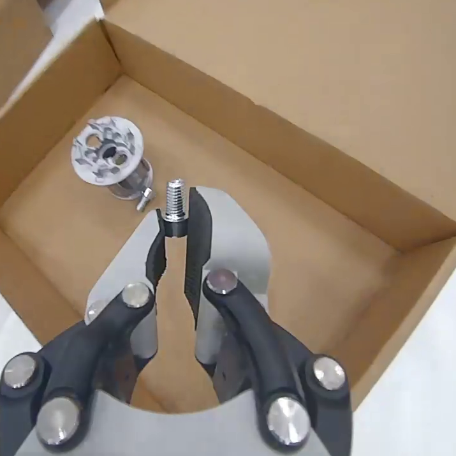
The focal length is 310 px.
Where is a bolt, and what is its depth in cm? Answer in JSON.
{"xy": [175, 208], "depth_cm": 11.8}
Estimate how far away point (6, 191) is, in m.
0.29
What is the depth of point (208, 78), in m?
0.22
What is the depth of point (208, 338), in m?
0.09
